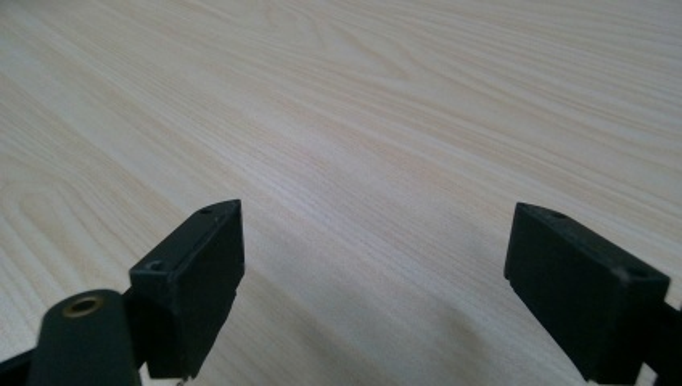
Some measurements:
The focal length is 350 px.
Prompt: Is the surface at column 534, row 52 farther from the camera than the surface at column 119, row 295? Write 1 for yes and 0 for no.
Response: 1

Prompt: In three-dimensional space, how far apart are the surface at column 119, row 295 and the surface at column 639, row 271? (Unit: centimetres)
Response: About 9.2 centimetres

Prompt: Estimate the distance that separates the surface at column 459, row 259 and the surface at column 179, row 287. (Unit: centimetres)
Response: About 10.0 centimetres

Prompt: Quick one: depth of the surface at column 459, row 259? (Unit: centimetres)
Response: About 12.9 centimetres

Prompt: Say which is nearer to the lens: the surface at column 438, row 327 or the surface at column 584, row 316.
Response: The surface at column 584, row 316

